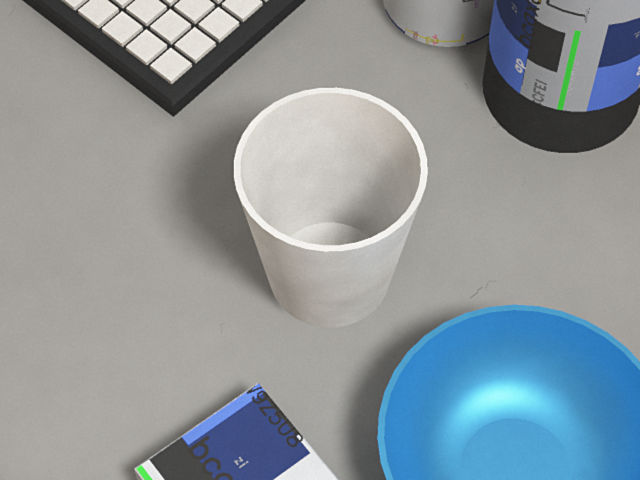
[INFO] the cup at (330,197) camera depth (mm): 806
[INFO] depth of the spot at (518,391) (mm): 771
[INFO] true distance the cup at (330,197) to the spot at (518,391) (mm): 138
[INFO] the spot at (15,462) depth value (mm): 761
